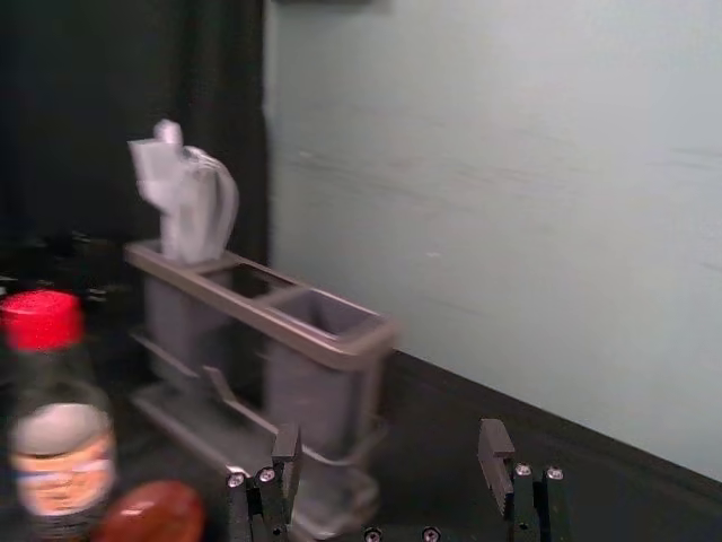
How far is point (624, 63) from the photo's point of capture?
0.611m

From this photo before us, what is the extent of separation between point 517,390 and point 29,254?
0.767 m

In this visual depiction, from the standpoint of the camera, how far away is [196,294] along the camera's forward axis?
31.6 centimetres

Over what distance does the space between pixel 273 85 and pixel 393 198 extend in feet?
1.216

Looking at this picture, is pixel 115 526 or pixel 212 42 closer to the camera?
pixel 115 526

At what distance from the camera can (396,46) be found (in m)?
0.782

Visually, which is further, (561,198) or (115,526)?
(561,198)

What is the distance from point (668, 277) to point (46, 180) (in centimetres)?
103.1

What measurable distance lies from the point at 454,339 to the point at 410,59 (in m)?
0.522

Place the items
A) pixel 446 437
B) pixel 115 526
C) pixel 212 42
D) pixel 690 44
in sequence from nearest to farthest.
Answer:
pixel 115 526 → pixel 446 437 → pixel 690 44 → pixel 212 42

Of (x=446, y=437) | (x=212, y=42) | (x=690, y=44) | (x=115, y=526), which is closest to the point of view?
(x=115, y=526)

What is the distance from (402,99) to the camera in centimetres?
80.2

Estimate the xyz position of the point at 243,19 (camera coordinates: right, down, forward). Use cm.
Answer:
(-23.2, -49.9, 87.2)

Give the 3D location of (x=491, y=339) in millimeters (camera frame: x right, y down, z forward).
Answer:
(244, 125, 826)

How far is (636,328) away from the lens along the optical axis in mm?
686

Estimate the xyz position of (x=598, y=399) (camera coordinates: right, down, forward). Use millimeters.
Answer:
(403, 215, 746)

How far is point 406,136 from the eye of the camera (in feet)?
2.673

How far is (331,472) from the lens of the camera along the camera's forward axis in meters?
0.293

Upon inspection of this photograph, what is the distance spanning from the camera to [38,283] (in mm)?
398

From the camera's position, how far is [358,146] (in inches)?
34.46

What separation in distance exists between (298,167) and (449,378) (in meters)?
0.619

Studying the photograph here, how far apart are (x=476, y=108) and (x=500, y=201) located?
0.520 ft

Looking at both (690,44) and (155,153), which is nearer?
(155,153)
